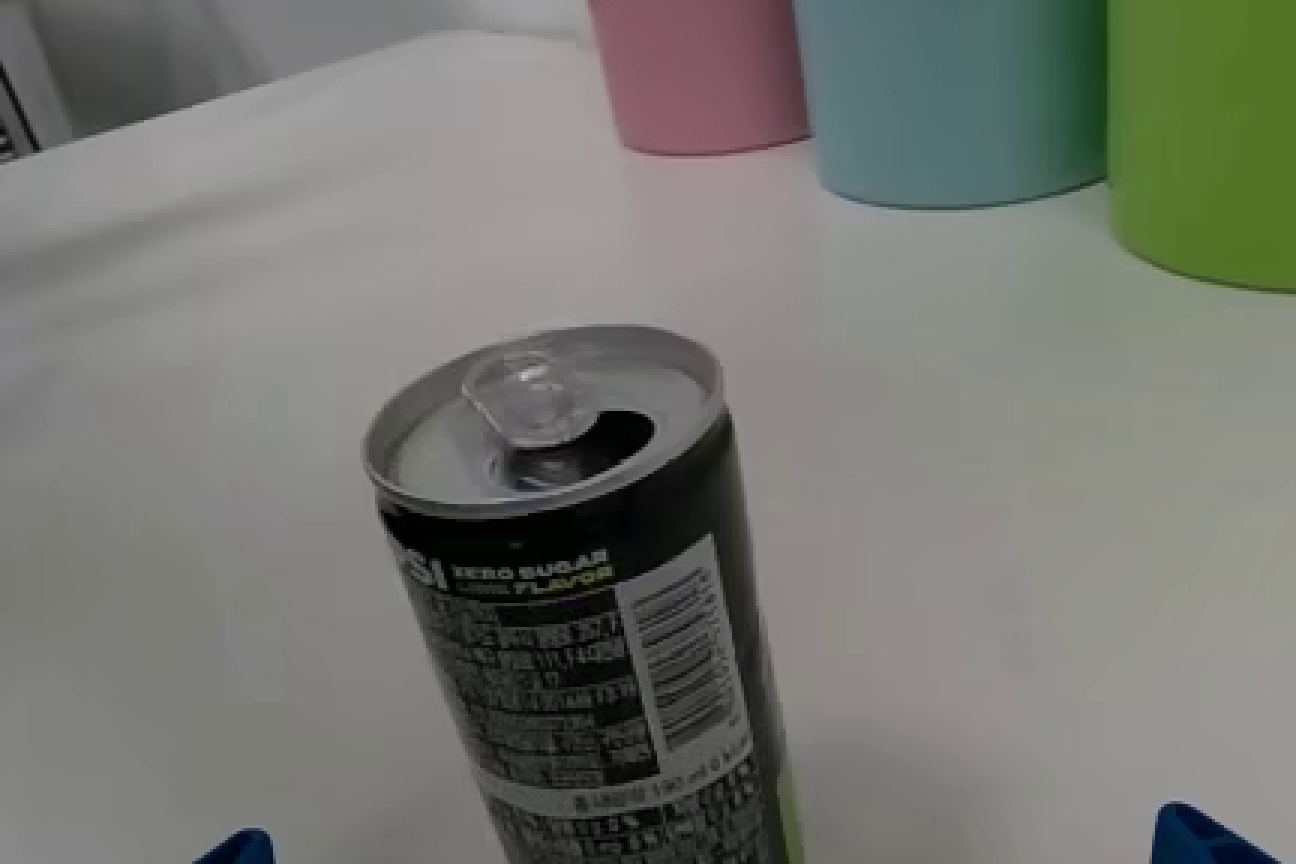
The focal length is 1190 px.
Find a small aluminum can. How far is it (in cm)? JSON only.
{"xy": [577, 559], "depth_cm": 15.2}
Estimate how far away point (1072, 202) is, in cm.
48.6
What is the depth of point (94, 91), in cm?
214.2
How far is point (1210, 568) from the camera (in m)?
0.276
